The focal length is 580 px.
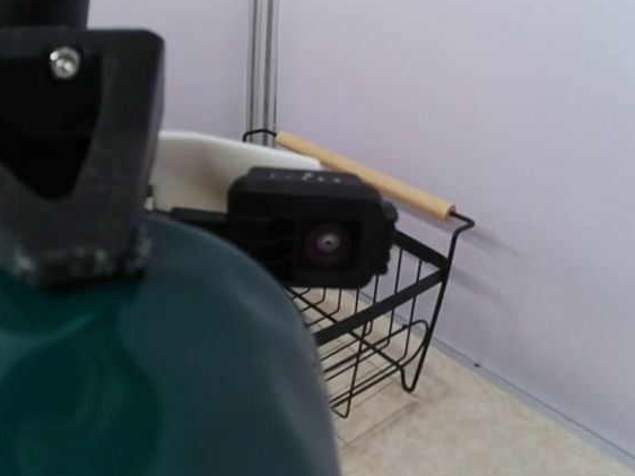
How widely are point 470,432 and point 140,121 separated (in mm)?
511

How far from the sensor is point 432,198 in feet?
1.714

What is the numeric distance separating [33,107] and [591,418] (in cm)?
59.7

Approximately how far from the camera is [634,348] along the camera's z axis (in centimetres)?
49.7

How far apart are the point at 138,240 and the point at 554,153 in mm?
496

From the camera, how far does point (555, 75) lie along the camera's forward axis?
486 mm

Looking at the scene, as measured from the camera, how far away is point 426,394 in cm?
57.9

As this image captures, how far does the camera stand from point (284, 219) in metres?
0.175

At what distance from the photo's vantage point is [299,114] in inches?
30.10

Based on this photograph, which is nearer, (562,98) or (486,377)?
(562,98)

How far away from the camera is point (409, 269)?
2.259 ft

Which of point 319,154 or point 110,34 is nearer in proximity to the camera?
point 110,34

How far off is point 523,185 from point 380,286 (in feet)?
0.805

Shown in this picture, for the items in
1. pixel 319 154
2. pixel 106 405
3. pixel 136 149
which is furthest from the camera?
pixel 319 154

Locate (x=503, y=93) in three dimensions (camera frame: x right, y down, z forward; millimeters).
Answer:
(179, -139, 531)

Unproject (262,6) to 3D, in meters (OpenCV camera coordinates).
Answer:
(-0.073, -0.308, 0.734)

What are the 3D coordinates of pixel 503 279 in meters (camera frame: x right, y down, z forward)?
(0.196, 0.044, 0.591)

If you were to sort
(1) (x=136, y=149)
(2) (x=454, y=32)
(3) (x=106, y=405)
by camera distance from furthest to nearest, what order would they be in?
(2) (x=454, y=32) > (1) (x=136, y=149) > (3) (x=106, y=405)

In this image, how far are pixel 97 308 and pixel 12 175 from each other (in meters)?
0.029

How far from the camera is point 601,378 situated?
1.745ft

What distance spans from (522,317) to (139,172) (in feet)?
1.831

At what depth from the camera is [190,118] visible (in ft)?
2.455

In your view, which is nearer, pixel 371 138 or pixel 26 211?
pixel 26 211
